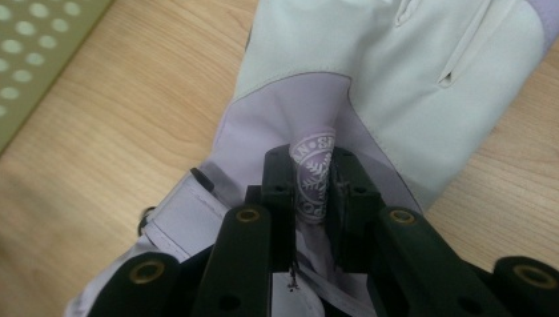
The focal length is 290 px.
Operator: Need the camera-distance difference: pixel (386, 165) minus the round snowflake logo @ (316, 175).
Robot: Something like 31 mm.
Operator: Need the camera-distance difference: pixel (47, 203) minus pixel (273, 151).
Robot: Something like 110 mm.
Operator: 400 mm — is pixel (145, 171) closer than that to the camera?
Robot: Yes.
